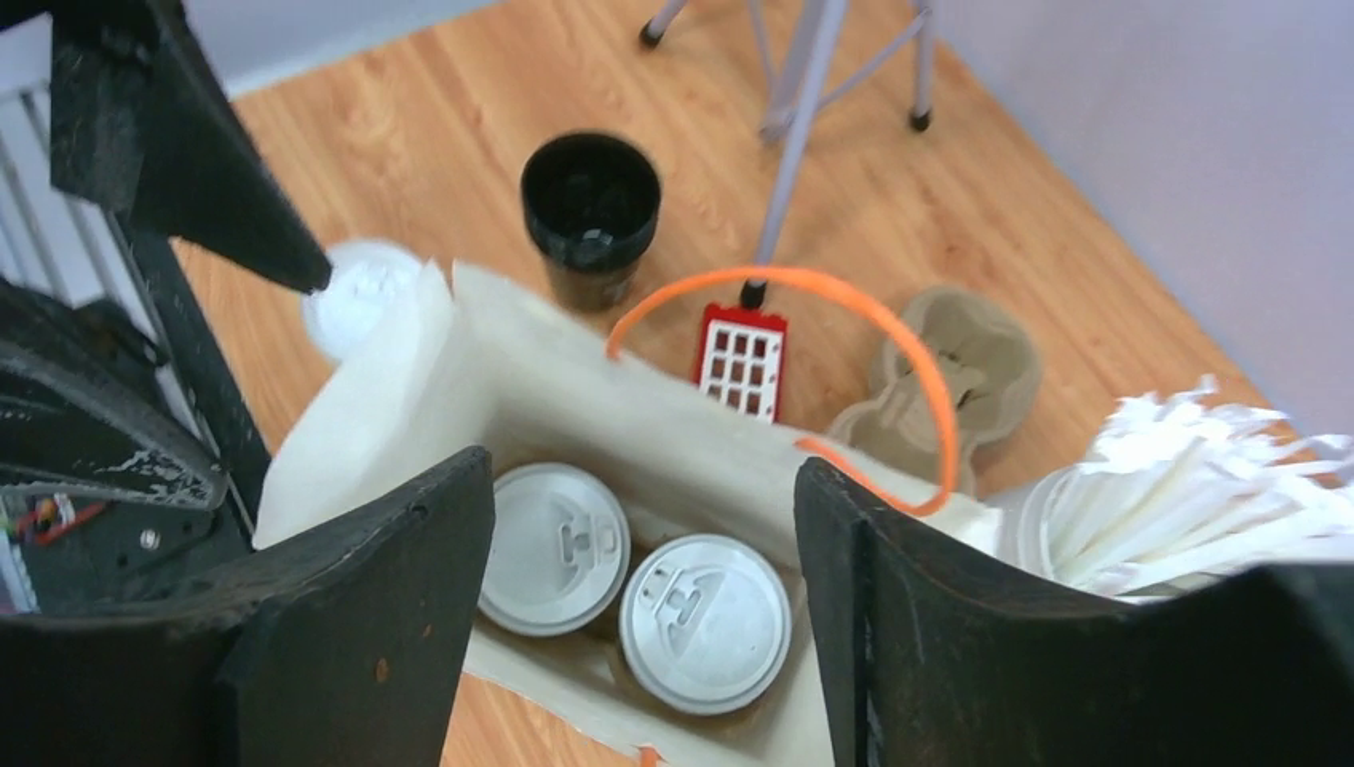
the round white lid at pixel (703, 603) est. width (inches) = 3
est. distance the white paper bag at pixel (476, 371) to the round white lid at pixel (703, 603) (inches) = 7
